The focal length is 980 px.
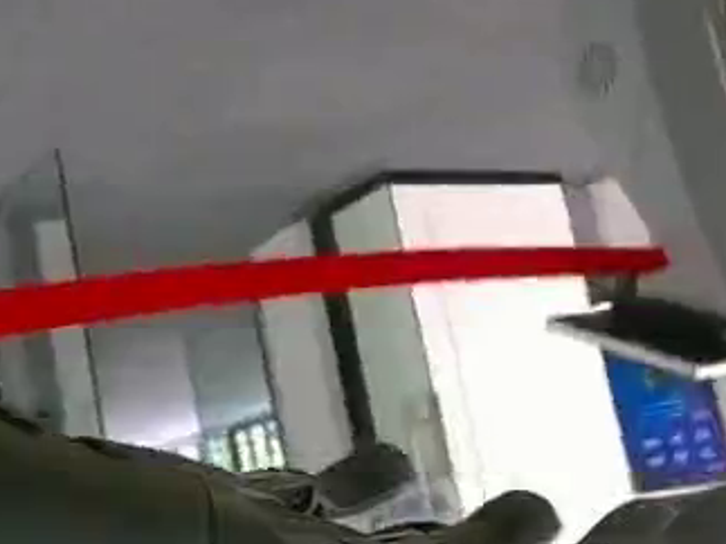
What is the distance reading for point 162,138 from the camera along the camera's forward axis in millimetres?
2972

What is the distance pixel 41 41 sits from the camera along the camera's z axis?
227.7 centimetres

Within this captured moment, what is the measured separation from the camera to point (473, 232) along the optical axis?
391.3 centimetres

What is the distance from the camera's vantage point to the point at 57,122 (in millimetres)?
2728

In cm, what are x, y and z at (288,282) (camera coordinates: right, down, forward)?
(-8.1, 1.2, 116.5)

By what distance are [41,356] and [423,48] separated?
5.479ft

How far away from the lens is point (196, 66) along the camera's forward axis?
2534 mm

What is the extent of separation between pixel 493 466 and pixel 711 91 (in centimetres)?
236.2

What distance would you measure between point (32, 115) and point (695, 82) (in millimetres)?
1800

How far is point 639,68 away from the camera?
1488 millimetres

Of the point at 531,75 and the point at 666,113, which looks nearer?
the point at 666,113

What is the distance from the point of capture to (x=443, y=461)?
11.858 feet

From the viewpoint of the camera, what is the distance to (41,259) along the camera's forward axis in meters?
3.25

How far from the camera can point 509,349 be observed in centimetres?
381.2

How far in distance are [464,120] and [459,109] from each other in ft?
0.36

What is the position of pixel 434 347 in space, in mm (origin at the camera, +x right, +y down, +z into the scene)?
(283, 282, 3665)

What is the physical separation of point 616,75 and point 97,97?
1535 millimetres

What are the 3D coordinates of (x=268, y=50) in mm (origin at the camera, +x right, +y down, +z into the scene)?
(-225, -556, 2504)

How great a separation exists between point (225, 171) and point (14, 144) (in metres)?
0.73
